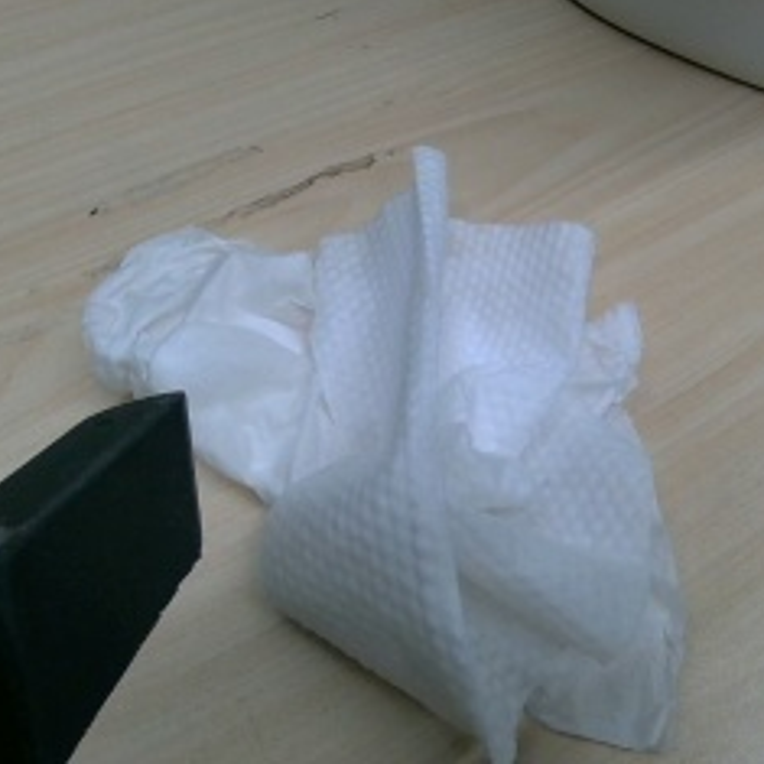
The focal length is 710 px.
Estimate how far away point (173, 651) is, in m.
0.148
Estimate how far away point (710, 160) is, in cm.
23.1
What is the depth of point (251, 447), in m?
0.163
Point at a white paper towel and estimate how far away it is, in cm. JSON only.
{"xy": [408, 567], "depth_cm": 12.2}
